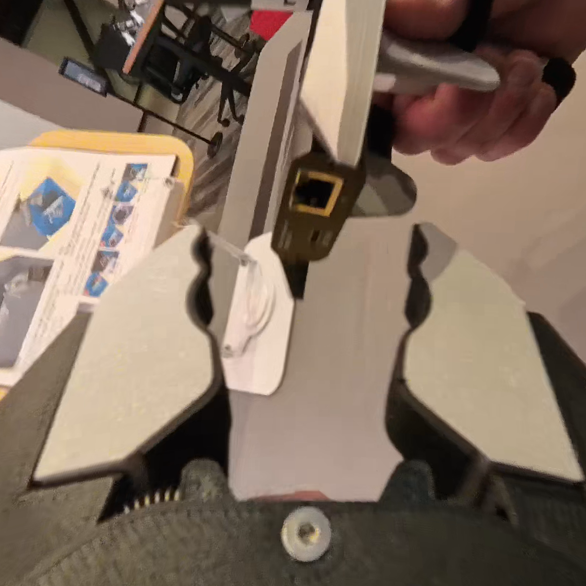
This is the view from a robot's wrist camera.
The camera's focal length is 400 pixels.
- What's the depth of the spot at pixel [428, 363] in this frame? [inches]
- 3.0 inches
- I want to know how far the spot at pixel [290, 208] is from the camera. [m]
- 0.116 meters
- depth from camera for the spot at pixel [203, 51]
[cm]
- 257.5 centimeters
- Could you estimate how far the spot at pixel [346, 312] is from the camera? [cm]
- 41.3 centimeters
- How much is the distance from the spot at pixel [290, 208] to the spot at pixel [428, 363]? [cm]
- 6.1 centimeters
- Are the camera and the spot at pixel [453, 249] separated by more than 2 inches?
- Yes
